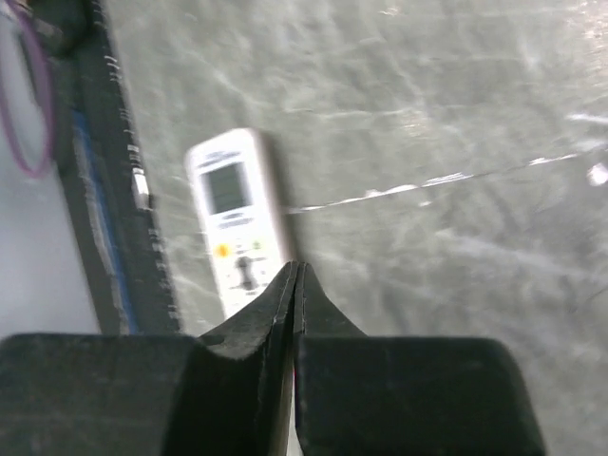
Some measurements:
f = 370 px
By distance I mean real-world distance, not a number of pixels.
From the spot at 484,95 to the spot at 267,246 it is 11.6 centimetres.
The spot at 540,277 and the spot at 544,104 are 6.5 centimetres apart.
The distance from the camera to the spot at 484,95 is 14.3 centimetres.
A string stretched from the spot at 317,60 to the spot at 528,305 would measure 14.2 centimetres.
The depth of the spot at 267,246 is 18.7 centimetres.
The camera sees the spot at 583,416 at a depth of 3.0 centimetres.
The spot at 528,305 sits 14.7 centimetres from the camera.
